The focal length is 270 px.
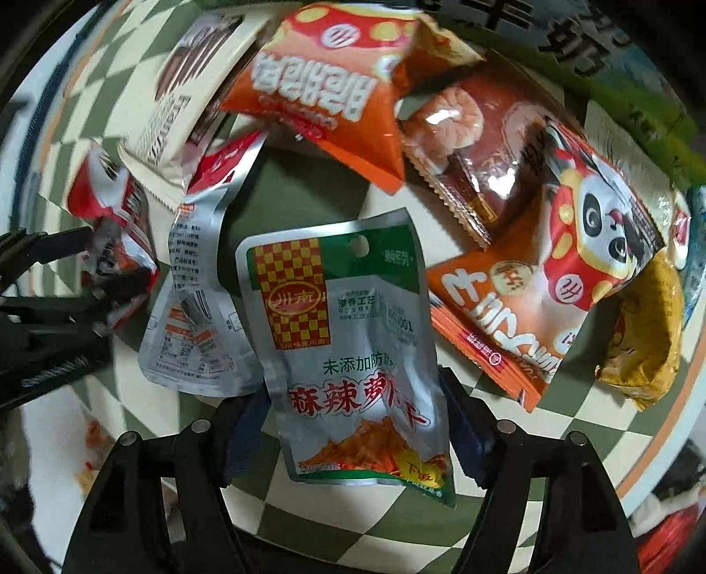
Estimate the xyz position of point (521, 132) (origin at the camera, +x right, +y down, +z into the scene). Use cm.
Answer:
(8.5, -8.3, 9.7)

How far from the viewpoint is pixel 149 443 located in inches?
2.48

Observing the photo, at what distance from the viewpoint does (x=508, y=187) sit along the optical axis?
10.7 cm

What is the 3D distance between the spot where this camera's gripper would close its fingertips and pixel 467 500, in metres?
0.143

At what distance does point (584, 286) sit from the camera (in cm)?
9.1

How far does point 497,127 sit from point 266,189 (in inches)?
4.89

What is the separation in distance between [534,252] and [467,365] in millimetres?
68

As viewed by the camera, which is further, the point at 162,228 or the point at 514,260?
the point at 162,228

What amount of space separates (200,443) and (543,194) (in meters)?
0.167

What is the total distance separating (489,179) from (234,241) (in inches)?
5.43

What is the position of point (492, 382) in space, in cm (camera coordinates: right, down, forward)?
(7.9, 4.6, 13.3)

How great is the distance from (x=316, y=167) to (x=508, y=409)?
0.174 meters

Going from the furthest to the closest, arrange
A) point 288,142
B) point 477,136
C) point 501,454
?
point 288,142
point 477,136
point 501,454

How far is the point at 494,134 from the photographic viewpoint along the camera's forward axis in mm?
101

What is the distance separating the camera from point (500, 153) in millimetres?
103

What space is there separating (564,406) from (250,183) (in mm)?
237

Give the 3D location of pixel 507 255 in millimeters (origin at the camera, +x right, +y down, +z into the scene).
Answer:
(74, -21, 113)

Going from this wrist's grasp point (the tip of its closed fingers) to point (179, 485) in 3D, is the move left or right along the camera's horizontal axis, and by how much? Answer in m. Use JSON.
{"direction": "left", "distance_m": 0.045}

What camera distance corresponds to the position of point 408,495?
0.154 m

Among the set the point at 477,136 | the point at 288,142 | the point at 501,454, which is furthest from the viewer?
the point at 288,142

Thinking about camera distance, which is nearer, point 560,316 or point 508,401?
point 560,316

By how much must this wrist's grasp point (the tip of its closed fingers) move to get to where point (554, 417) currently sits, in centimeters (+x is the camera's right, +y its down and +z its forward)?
(13.3, 4.1, 0.0)

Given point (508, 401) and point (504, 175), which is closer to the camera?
point (504, 175)

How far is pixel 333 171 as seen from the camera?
12.7 cm

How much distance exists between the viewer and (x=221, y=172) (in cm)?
12.5

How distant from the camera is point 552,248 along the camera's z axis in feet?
0.317

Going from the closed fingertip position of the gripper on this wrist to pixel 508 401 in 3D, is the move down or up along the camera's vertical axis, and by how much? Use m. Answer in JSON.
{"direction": "down", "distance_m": 0.023}
